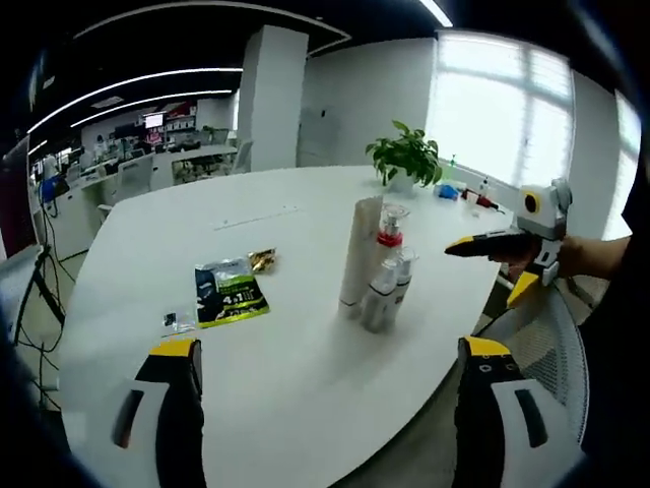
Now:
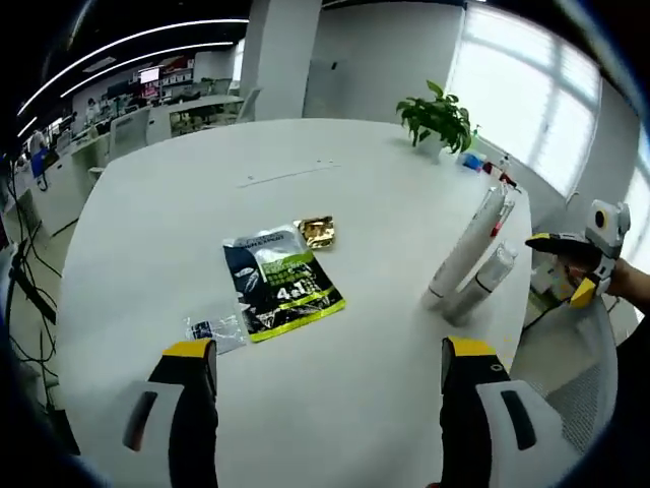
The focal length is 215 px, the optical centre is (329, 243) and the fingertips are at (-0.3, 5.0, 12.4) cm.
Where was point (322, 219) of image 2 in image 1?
[267, 251]
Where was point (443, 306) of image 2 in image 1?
[358, 312]
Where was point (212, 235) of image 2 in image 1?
[187, 261]
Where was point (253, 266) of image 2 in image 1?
[212, 282]
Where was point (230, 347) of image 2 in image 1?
[185, 330]
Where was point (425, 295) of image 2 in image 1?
[339, 304]
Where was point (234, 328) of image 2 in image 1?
[190, 320]
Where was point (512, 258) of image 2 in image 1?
[403, 262]
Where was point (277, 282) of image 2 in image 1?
[225, 292]
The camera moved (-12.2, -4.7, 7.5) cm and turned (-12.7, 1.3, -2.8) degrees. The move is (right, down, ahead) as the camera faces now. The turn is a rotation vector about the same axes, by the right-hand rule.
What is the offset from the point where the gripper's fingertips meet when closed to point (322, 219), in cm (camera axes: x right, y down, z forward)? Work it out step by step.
Match in image 1: (267, 251)
Lens distortion: small
Corrected for the turn = (267, 251) rotated by (12.7, -1.3, 2.8) degrees = (261, 200)
Shift in x = 261 - 322 = -61 px
Pixels from centre = 261 - 329 = -68 px
Depth = (focal length * move right - pixels from centre * move ahead) / shift = (215 * (-12.2) - (-68) * 7.5) / (-61) = (-2623 - (-510)) / (-61) = -2113 / (-61) = 34.6 cm
Right of the camera = (x - centre x) * depth / focal length = (322 - 329) * 34.6 / 215 = -1.1 cm
Down from the camera = (y - centre y) * depth / focal length = (219 - 243) * 34.6 / 215 = -3.9 cm
Offset = (right, down, depth) - fingertips = (-1.1, -3.9, 34.6) - (-0.3, 5.0, 12.4) = (-0.8, -8.9, 22.2) cm
Between the fingers? no
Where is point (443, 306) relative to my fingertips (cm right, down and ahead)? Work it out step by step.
Match in image 1: (358, 312)
Lens distortion: too large to triangulate
Estimated depth ≈ 25.3 cm
Right of the camera ≈ 15.5 cm
Down from the camera ≈ 8.6 cm
Offset = (right, down, depth) - fingertips = (15.5, 8.6, 25.3) - (-0.3, 5.0, 12.4) = (15.8, 3.6, 12.9) cm
Between the fingers? no
